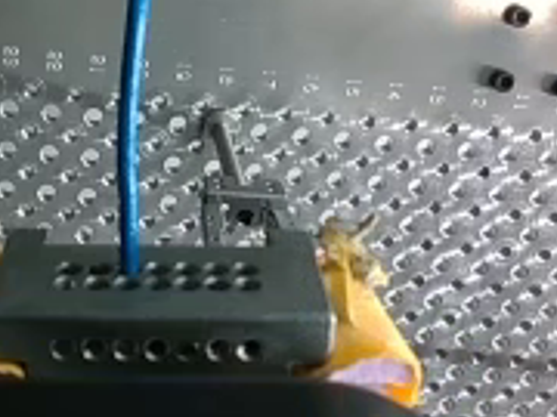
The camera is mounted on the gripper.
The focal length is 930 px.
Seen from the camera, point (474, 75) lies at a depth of 18.8 in.
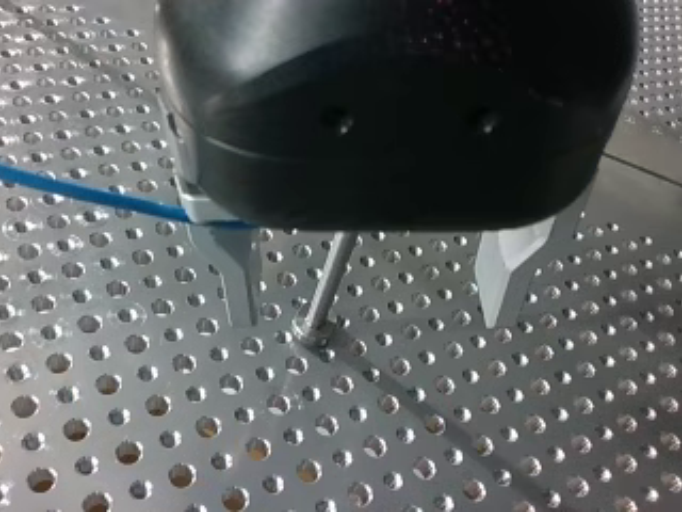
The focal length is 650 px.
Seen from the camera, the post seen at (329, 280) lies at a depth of 9.6 in.
